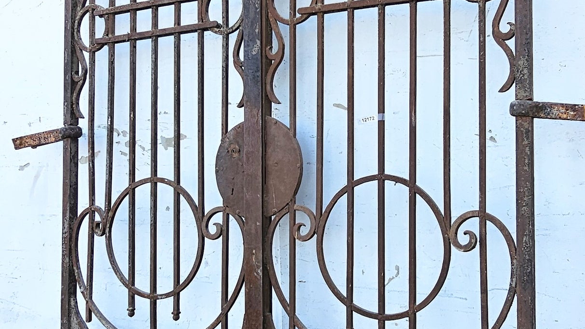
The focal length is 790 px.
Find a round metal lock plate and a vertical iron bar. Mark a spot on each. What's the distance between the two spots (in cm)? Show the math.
Round metal lock plate: at (273, 169), depth ≈ 196.2 cm
Vertical iron bar: at (526, 208), depth ≈ 167.0 cm
Gap across the image ≈ 56.2 cm
Depth gap = 196.2 − 167.0 = 29.2 cm
Straight-line distance = √(gap across the image² + depth gap²) = √(56.2² + 29.2²) = 63.3 cm
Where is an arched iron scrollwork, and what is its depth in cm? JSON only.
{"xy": [320, 8], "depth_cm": 192.6}
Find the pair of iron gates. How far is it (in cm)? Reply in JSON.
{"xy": [313, 193], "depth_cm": 207.7}
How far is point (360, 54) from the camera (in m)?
2.039
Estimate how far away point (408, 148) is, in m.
1.920
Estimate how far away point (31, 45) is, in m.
2.639
